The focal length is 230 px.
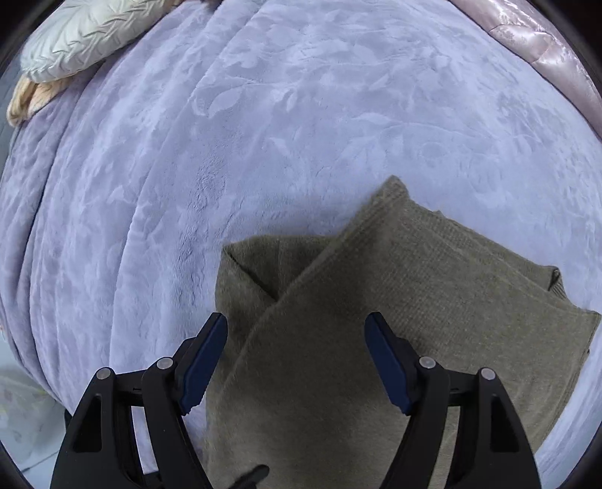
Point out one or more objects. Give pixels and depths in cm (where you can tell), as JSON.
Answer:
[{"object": "cream pillow", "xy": [75, 34]}, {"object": "garment", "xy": [338, 326], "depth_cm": 13.4}, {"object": "pink satin quilt", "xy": [534, 41]}, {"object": "pale lilac plush blanket", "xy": [263, 112], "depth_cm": 16.1}]

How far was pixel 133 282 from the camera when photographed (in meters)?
0.179

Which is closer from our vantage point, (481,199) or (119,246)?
(481,199)

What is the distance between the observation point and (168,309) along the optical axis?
171mm

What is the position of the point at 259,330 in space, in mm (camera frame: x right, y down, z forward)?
(-23, 46, 139)

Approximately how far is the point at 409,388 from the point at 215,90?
25.0 cm

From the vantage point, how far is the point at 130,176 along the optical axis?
0.187 metres

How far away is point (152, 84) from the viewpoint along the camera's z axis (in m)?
0.193

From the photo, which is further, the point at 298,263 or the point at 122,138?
the point at 122,138

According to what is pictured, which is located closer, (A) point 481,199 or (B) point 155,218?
(A) point 481,199

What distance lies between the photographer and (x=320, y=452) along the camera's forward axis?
4.87 inches

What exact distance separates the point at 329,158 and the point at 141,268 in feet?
0.597

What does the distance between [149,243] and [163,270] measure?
0.092 feet

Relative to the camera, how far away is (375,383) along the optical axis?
0.126m

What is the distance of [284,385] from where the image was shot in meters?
0.133

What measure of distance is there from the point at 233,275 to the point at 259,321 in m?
0.034

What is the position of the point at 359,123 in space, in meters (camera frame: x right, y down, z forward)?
(0.049, -0.103, 0.152)

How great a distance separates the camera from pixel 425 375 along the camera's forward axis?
6.8cm
